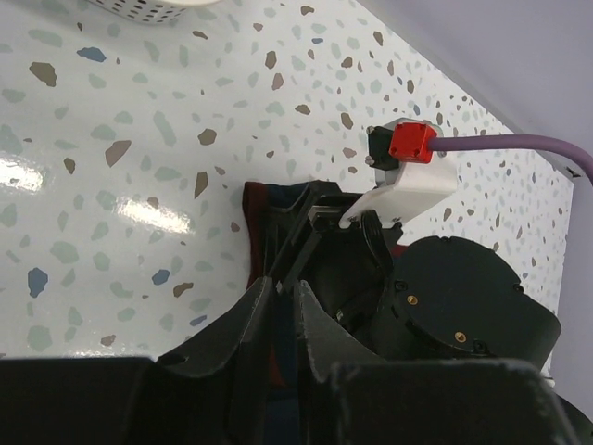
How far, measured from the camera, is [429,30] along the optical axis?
495mm

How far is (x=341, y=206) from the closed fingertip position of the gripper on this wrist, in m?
0.108

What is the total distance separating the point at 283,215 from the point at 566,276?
0.742m

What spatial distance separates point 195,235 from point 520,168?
1.949 ft

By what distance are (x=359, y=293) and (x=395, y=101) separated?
13.19 inches

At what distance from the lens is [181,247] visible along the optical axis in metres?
0.326

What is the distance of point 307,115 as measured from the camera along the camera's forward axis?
1.314 ft

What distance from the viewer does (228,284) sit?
34.9 centimetres

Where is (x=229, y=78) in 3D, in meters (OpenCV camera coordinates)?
(-0.072, -0.144, 0.352)

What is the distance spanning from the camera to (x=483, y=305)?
144 mm

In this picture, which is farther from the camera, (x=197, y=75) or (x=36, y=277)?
(x=197, y=75)

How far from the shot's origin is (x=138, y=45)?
0.308 m

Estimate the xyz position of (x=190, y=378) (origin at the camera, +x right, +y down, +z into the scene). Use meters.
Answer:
(-0.013, 0.017, 0.040)

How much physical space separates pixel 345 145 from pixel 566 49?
13.06 inches

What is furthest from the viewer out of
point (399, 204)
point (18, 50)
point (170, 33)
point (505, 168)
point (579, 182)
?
point (579, 182)

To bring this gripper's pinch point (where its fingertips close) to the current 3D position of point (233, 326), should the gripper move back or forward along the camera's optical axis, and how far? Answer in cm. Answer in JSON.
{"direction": "back", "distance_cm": 5.6}

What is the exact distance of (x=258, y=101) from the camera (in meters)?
0.368

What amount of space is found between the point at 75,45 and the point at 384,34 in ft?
1.166

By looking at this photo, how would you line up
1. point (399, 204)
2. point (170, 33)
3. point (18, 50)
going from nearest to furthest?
point (399, 204) → point (18, 50) → point (170, 33)

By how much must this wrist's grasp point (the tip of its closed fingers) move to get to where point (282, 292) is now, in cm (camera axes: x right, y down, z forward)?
(-0.8, 2.8, 13.6)

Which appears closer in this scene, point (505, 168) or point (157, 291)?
point (157, 291)

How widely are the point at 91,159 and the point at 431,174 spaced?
25.8cm

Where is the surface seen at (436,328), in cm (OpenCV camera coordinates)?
(5.2, 4.0, 13.9)

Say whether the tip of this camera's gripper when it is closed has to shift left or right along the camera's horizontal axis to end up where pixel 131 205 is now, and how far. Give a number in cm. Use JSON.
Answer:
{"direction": "left", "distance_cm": 13.7}

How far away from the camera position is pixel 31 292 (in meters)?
0.267

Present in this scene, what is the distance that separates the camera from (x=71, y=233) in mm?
280

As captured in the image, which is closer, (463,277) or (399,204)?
(463,277)
